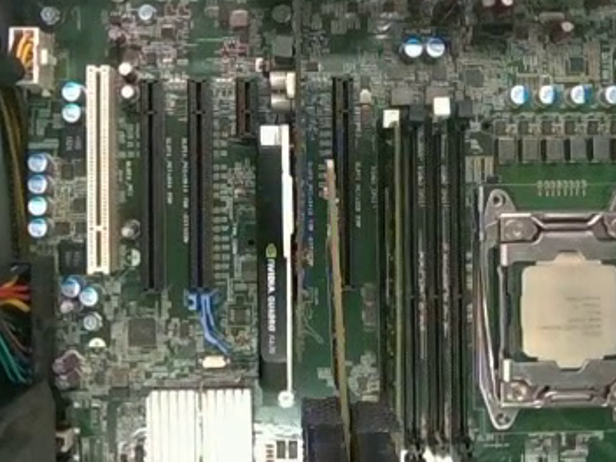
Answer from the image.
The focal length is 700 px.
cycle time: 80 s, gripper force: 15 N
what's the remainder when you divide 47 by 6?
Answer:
The remainder is 5.
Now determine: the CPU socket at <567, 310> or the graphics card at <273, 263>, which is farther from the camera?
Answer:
The CPU socket
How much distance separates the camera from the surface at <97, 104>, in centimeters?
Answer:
28.1 cm
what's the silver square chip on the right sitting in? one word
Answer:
Socket
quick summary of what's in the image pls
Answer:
It's a top-down view of a green circuit board with an NVIDIA Quadro card, expansion and memory slots, and a processor held in a metal frame on the right.
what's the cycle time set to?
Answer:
The cycle time is 80 s.
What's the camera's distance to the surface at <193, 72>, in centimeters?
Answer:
29.5 cm
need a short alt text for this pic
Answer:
Green computer motherboard from above
